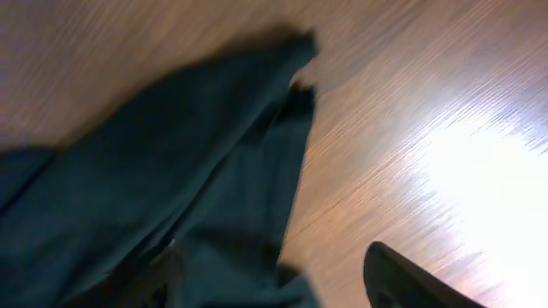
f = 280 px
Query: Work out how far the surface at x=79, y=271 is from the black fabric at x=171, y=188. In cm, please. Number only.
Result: 15.3
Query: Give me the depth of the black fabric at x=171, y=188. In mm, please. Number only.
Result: 265
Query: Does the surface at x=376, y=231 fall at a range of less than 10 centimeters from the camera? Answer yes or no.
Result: No.
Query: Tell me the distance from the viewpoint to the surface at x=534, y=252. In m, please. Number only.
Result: 0.248
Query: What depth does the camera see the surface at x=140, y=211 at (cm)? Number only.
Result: 27.4
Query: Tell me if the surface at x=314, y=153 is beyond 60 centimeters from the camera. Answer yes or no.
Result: No.
